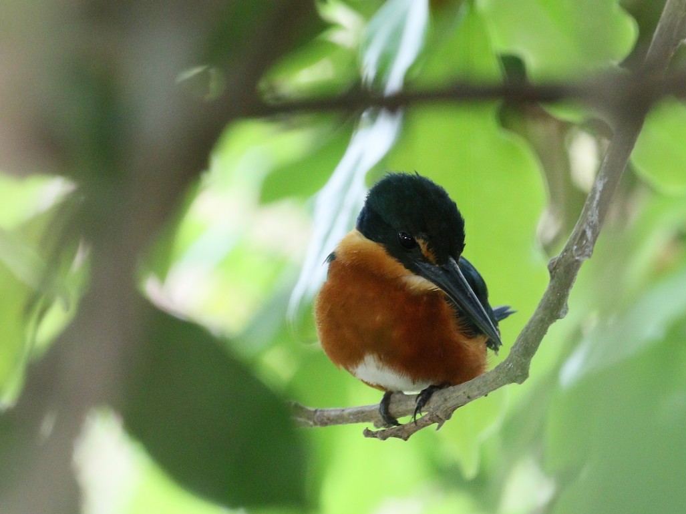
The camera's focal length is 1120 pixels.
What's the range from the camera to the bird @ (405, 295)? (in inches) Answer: approximately 13.7 inches
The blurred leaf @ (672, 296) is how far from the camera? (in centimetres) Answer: approximately 28.1 centimetres
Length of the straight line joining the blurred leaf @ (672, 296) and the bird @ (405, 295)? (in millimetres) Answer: approximately 95 millimetres
